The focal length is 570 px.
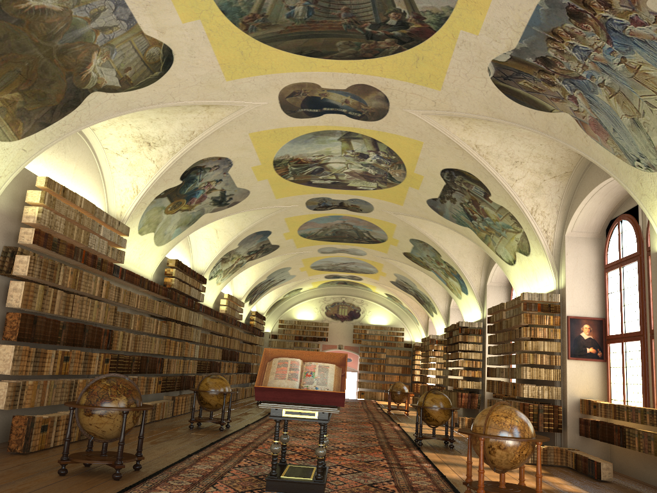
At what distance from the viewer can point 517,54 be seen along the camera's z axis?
9.08 metres

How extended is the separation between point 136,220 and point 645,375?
12208 millimetres

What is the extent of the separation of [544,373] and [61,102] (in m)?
11.3

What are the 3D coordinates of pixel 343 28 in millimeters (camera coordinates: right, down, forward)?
(260, -3952, 9809)

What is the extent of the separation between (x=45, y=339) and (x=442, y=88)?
29.0ft

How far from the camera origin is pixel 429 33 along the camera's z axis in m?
9.46

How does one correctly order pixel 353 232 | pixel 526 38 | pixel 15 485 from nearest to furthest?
1. pixel 15 485
2. pixel 526 38
3. pixel 353 232

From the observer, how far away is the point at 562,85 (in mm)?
9092

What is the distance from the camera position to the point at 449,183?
15.3 m

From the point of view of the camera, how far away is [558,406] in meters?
12.8

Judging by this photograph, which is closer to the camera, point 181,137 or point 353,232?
point 181,137

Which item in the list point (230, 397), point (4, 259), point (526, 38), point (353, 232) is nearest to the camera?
point (526, 38)

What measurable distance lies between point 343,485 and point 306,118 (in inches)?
326

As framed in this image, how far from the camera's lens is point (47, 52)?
8.61 m

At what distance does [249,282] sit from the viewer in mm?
29412

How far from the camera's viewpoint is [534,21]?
324 inches

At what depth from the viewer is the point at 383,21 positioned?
9457 millimetres

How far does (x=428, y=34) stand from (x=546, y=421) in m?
8.66

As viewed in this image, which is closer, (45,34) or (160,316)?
(45,34)

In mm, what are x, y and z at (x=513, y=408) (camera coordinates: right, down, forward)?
(2677, 2178, 8227)

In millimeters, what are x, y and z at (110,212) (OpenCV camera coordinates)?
(-5497, -1150, 14313)

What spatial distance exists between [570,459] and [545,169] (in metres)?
6.33

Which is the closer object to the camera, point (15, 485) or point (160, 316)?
point (15, 485)
